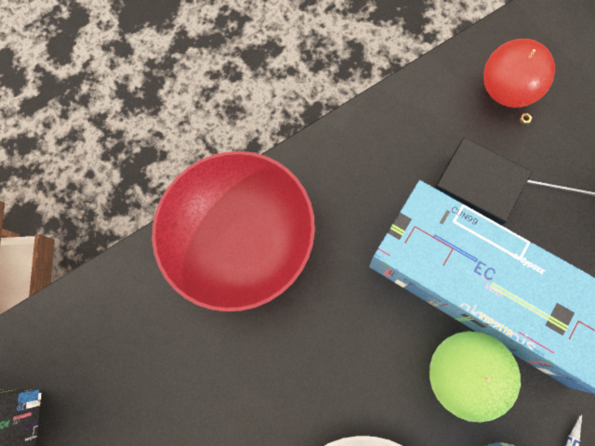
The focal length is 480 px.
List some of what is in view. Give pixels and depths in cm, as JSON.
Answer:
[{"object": "box", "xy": [483, 180], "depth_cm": 43.2}, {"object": "bowl", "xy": [233, 230], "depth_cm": 48.8}]

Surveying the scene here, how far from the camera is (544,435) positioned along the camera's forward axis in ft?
1.38

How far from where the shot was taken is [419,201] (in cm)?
41.0

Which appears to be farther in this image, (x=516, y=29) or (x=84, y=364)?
(x=516, y=29)

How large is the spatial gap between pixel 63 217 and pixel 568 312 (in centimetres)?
141.5

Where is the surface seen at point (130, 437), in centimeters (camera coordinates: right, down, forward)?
(-15.6, 20.0, 45.6)

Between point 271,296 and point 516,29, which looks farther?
point 516,29

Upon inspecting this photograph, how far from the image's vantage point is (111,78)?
5.087ft

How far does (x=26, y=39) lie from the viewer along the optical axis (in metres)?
1.61

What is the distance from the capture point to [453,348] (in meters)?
0.39

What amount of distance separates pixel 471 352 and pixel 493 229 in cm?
10.3

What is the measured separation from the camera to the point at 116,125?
59.47 inches

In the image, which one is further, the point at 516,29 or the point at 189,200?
the point at 516,29

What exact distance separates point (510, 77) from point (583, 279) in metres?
0.20

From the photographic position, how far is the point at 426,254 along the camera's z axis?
15.72 inches

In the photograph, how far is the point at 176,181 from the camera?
451 mm

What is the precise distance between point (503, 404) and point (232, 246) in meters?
0.28

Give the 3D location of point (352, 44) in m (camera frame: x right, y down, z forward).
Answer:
(0.175, -0.563, 1.502)
